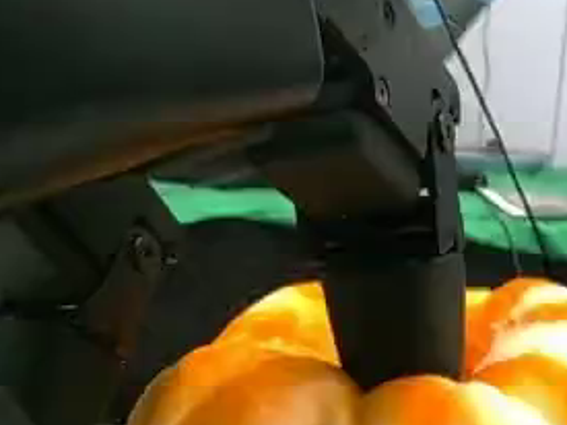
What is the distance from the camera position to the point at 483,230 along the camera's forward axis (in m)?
0.827

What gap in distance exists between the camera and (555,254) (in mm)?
830

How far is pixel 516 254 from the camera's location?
0.818m

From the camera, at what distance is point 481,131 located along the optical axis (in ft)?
6.458

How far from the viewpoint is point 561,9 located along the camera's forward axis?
79.03 inches
